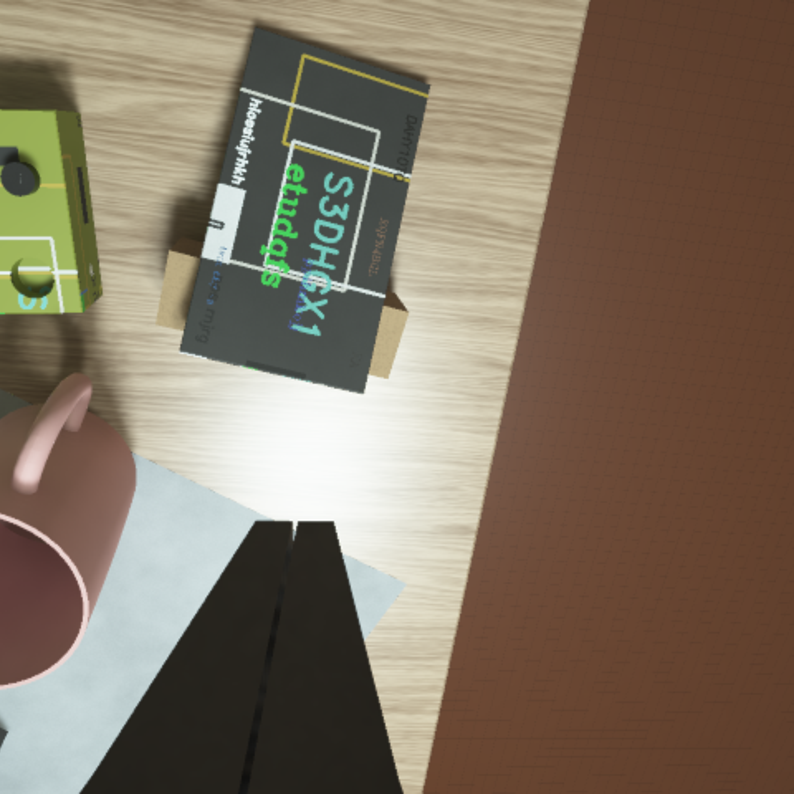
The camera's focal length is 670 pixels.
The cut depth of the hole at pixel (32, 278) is 0.4in.
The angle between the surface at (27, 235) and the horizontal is 0°.
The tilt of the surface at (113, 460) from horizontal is 88°.
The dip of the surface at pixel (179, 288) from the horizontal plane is 0°.
